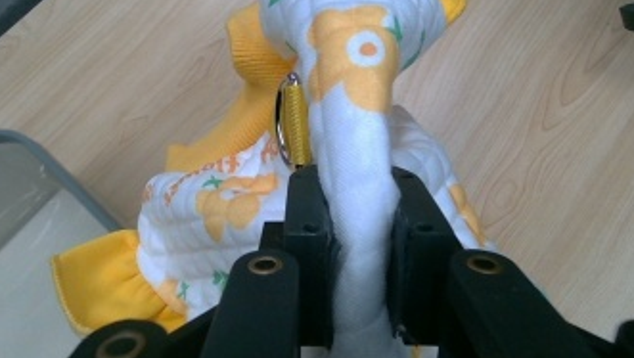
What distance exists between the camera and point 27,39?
39.3cm

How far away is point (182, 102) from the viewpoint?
358 millimetres

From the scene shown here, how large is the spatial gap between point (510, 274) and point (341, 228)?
0.03m

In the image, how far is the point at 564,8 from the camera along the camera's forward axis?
1.200ft

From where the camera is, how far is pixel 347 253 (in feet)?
0.28

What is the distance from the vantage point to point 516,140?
0.33 meters

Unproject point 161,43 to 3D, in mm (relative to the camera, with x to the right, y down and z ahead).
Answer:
(-145, -127, 380)

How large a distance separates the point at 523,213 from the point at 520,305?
0.28m

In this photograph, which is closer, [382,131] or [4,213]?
[382,131]

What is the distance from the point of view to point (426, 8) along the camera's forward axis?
0.13 meters

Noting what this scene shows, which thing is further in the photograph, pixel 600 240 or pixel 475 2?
pixel 475 2

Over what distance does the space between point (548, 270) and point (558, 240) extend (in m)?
0.02

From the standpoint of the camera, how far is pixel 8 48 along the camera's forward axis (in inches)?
15.39

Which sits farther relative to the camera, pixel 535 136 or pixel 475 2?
pixel 475 2

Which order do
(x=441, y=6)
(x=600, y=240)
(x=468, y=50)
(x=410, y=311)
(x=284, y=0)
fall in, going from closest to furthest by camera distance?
(x=410, y=311), (x=284, y=0), (x=441, y=6), (x=600, y=240), (x=468, y=50)

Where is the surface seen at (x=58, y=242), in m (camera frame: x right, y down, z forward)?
(-0.206, 0.050, 0.324)

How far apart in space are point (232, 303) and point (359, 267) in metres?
0.03

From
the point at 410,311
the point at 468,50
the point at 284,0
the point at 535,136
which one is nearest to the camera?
the point at 410,311

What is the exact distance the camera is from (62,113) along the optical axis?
0.36m

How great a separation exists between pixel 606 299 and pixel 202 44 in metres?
0.38

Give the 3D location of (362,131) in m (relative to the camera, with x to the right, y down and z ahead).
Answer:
(0.010, -0.010, 0.090)

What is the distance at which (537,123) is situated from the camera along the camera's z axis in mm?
333

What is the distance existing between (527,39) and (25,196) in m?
0.43
